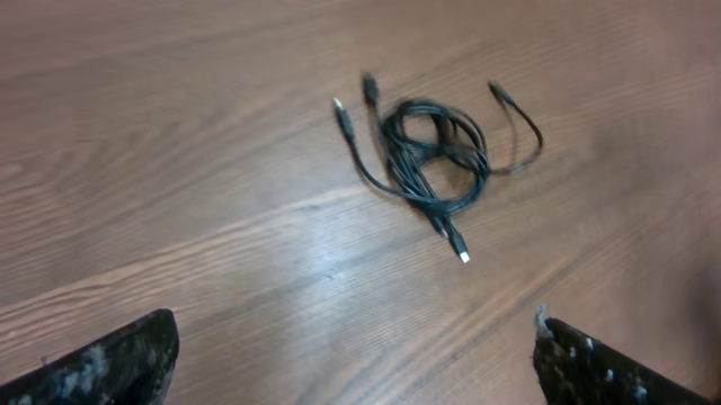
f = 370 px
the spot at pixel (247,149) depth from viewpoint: 37 cm.
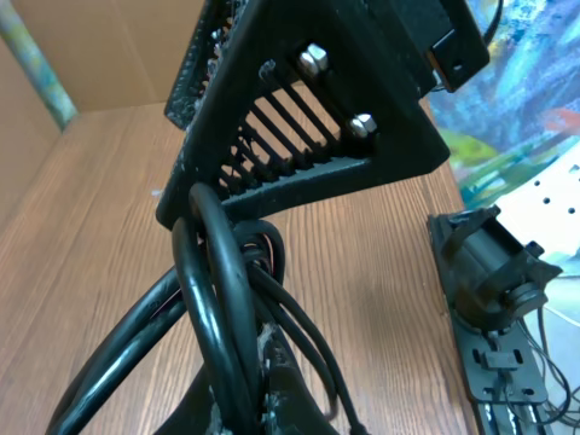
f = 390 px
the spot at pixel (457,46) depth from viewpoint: 11 cm.
